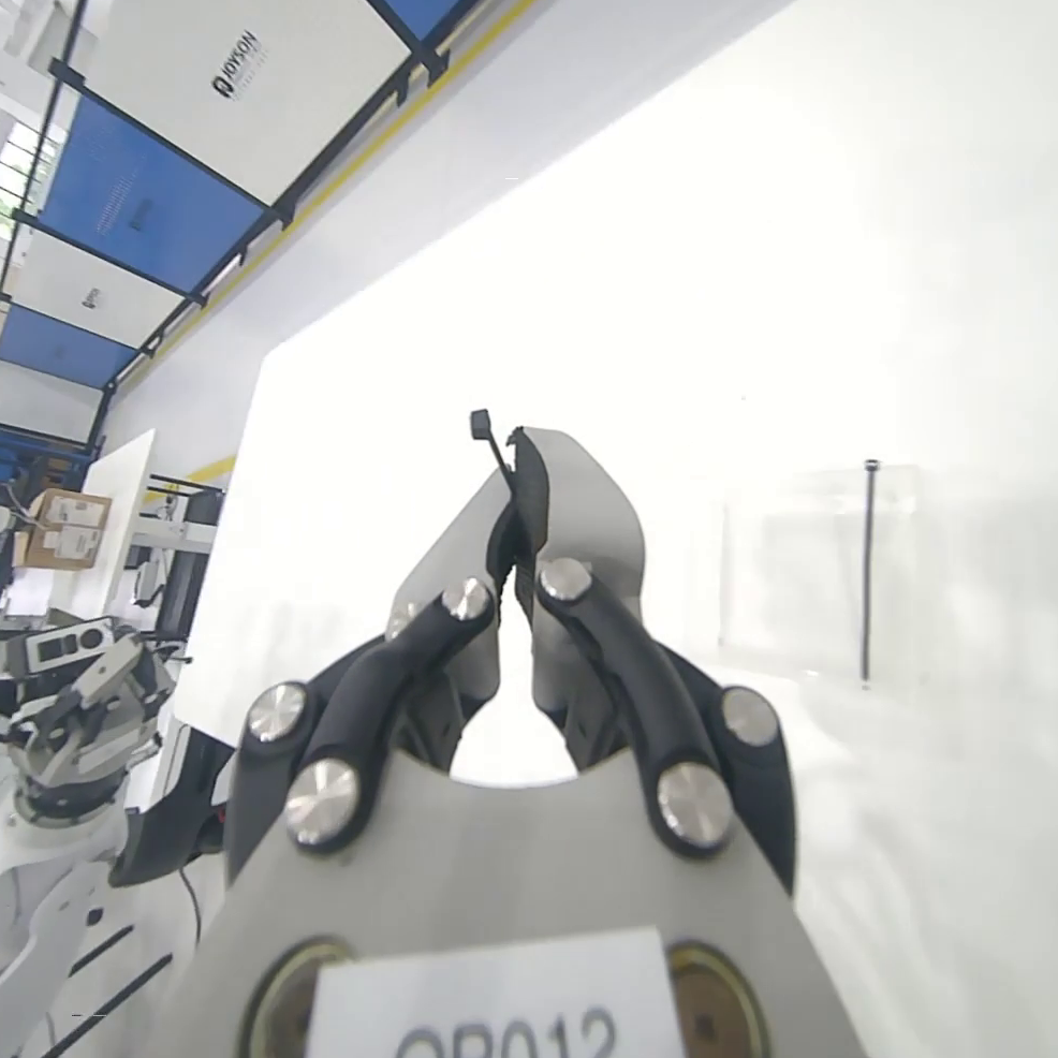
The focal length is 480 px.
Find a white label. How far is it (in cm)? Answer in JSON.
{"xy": [487, 1002], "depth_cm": 4.4}
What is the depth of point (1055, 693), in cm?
18.4
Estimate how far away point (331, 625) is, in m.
0.51
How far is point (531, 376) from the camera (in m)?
0.42
